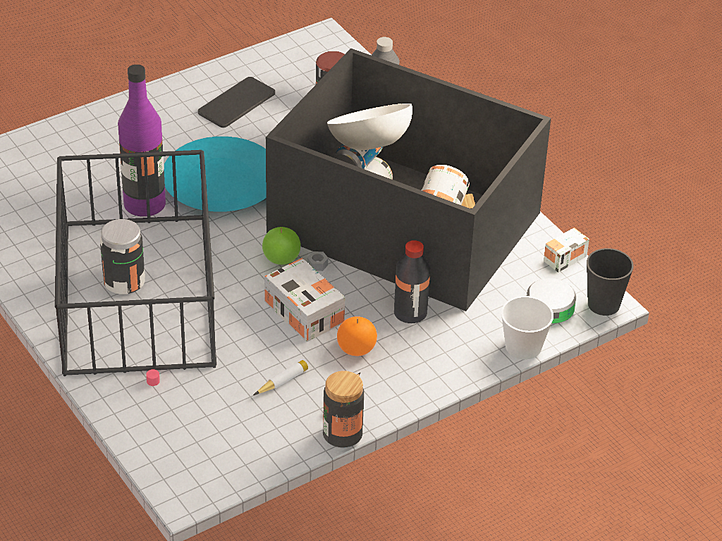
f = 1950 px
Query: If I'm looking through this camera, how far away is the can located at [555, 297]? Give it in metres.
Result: About 3.34 meters.
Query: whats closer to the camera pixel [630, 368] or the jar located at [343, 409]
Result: The jar located at [343, 409] is closer to the camera.
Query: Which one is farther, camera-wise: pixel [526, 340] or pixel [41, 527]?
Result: I think pixel [41, 527].
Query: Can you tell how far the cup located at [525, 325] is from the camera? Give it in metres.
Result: The cup located at [525, 325] sits about 3.31 meters away.
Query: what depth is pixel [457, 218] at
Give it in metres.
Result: That's 3.23 meters.
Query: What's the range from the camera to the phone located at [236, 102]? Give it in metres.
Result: Approximately 3.76 meters.
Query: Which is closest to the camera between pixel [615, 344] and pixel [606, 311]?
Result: Pixel [606, 311] is closest.
